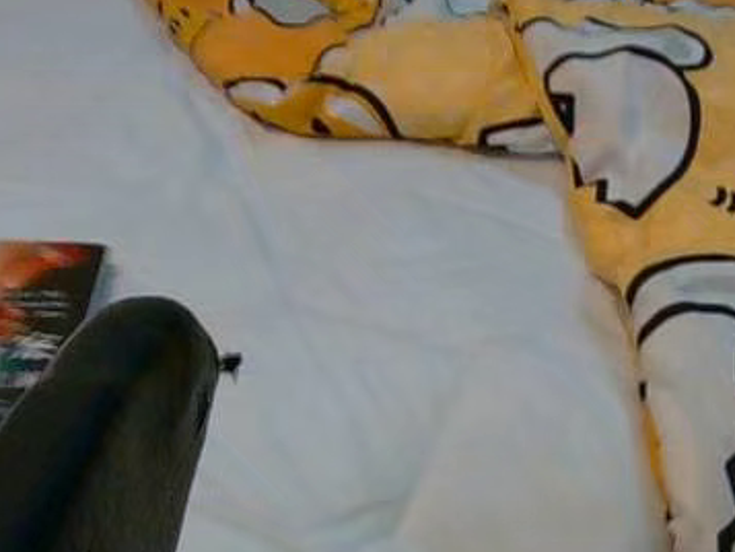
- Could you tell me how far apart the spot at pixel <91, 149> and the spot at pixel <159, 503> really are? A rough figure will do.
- 45 cm.
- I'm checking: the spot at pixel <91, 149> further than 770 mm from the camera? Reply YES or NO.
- NO.
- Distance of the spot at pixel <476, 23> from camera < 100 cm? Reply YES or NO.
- YES.
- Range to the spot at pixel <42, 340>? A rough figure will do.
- 34 cm.
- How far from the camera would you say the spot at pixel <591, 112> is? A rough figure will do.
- 46 cm.
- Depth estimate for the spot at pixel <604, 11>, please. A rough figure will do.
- 52 cm.
